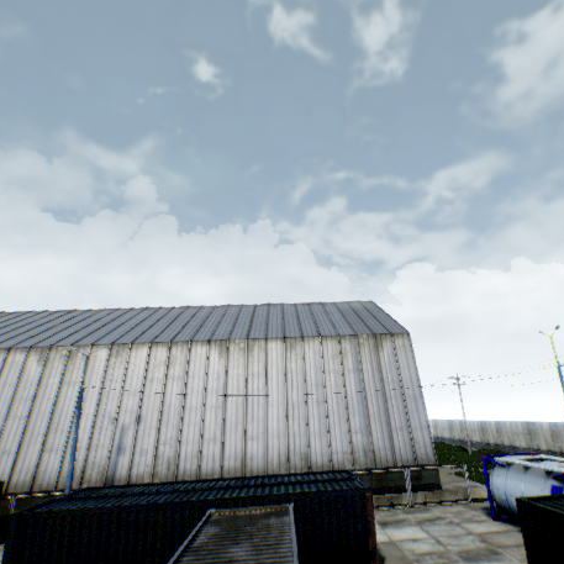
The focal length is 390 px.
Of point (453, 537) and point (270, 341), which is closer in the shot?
point (453, 537)

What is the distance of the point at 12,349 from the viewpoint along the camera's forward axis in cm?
3104

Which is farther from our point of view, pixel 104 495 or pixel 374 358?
pixel 374 358

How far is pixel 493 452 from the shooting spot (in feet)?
154

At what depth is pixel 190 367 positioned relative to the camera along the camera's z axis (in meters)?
30.1

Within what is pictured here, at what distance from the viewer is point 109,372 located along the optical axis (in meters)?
30.0

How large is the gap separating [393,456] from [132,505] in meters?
18.2

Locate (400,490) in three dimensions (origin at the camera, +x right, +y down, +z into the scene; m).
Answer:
(7.87, 13.82, 25.63)

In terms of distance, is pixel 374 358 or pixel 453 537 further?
pixel 374 358

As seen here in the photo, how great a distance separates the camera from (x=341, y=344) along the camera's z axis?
30.8m

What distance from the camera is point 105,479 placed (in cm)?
2627

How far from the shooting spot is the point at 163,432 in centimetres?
2769

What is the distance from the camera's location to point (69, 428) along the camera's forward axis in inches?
1097

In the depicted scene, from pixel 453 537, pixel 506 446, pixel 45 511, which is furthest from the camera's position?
pixel 506 446

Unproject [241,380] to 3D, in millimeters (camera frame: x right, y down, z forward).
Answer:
(-2868, 7365, 29480)

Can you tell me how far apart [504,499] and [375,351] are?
44.0 ft

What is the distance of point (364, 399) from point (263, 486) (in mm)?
13922

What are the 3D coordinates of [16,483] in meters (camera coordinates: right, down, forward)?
(-16.41, 12.64, 26.32)

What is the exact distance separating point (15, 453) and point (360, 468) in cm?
2250

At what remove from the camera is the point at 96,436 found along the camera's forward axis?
27.7 metres

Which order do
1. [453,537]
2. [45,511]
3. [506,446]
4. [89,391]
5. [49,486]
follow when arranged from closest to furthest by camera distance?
[45,511], [453,537], [49,486], [89,391], [506,446]

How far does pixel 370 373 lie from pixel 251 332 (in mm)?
10198

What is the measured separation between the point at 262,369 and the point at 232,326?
20.1 ft
